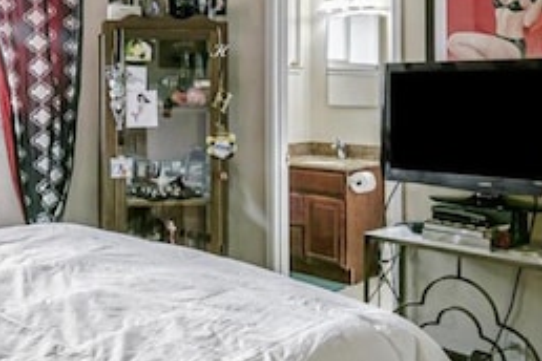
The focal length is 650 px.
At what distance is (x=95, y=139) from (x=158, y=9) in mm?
843

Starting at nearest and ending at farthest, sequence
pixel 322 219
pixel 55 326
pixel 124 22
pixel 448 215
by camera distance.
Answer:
pixel 55 326, pixel 448 215, pixel 124 22, pixel 322 219

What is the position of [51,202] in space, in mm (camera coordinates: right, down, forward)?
(-1129, 124, 3257)

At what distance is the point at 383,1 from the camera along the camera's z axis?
16.0ft

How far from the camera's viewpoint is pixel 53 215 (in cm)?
327

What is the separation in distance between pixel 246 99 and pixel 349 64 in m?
1.52

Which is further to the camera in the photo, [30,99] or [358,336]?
[30,99]

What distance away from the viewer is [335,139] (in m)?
5.16

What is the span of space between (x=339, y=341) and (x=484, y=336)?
66.5 inches

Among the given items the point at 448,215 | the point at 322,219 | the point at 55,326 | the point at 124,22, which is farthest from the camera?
the point at 322,219

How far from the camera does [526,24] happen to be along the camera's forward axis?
112 inches

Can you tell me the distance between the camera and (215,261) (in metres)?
2.27

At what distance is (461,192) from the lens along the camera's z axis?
3158mm

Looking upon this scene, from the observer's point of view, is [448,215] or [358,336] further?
[448,215]

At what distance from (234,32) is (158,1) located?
48 cm

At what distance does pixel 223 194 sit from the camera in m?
3.68

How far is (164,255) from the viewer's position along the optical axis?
7.46ft

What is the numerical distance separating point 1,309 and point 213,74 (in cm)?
222

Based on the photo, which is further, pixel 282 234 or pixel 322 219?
pixel 322 219

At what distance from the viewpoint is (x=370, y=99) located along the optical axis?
497 cm

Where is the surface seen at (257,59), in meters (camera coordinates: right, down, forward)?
(-0.08, -0.68, 3.70)

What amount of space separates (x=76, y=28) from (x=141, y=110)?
0.58 metres

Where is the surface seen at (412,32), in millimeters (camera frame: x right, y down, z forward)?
(627, -688, 3133)
